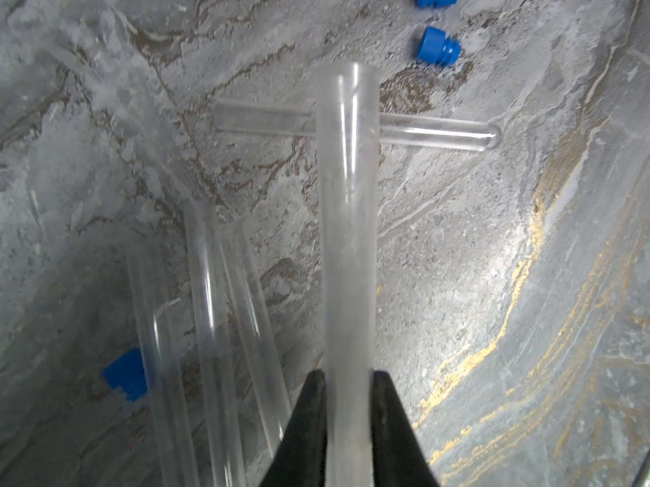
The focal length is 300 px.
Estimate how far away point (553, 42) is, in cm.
16.8
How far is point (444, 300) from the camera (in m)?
0.16
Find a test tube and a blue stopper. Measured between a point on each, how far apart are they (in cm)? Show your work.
Test tube: pixel (156, 318), depth ~ 15.8 cm
Blue stopper: pixel (438, 49), depth ~ 15.6 cm
Gap in the image plane ~ 19.9 cm
Depth gap = 15.8 - 15.6 = 0.2 cm
Distance = sqrt(gap in the image plane**2 + depth gap**2) = sqrt(19.9**2 + 0.2**2) = 19.9 cm
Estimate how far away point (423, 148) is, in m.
0.16
